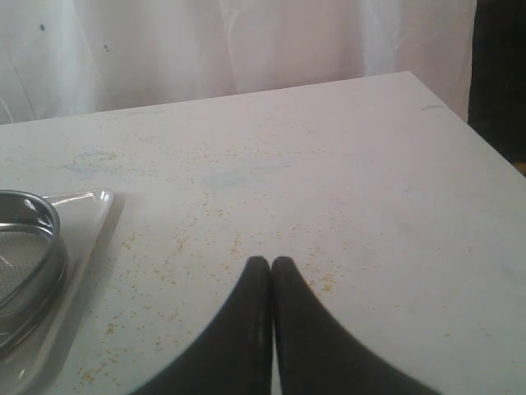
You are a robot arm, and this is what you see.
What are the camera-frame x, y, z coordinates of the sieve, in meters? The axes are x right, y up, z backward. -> [-0.162, -0.070, -0.279]
